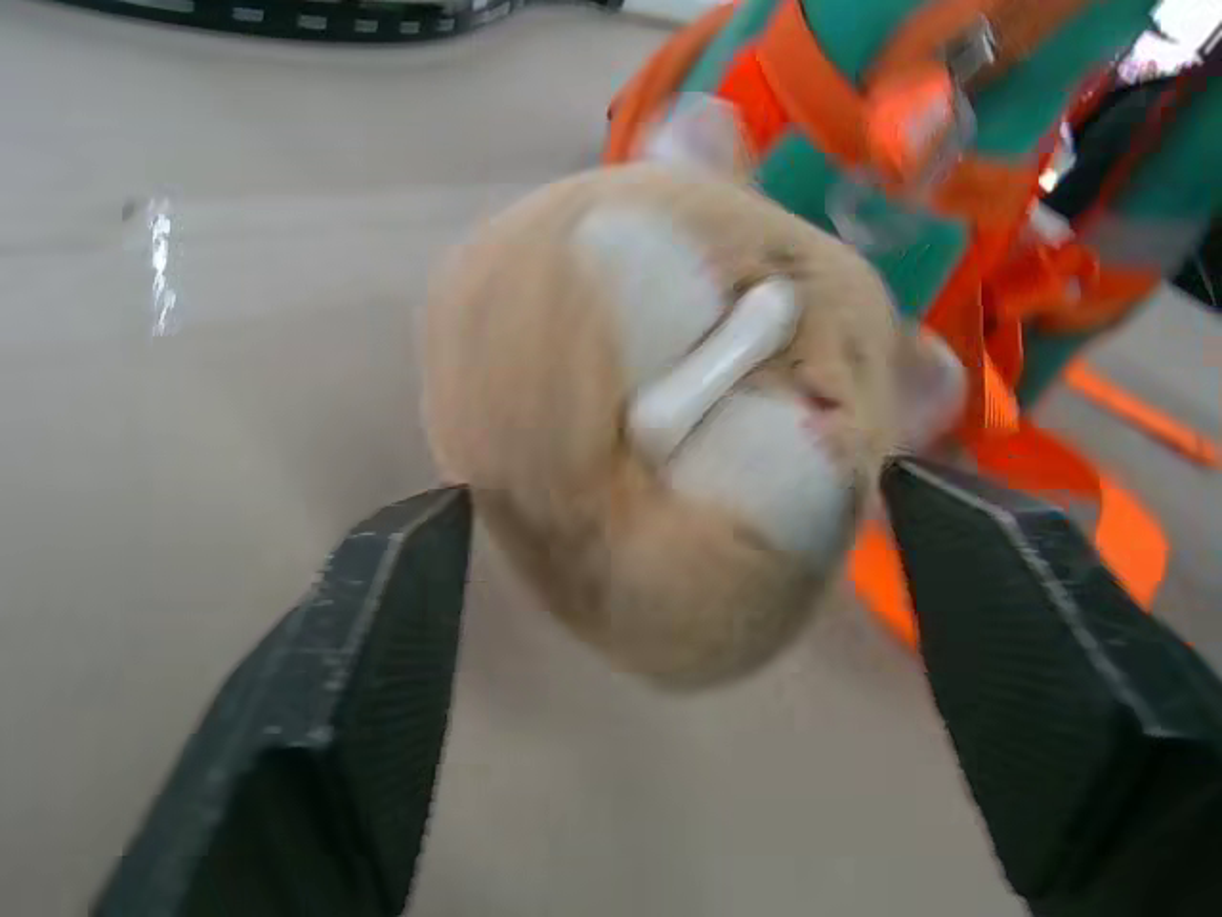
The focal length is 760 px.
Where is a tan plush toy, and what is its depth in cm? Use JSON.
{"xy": [676, 383], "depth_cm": 9.6}
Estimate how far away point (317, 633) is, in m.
0.07
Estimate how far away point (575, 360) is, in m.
0.10
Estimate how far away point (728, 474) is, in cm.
9.4
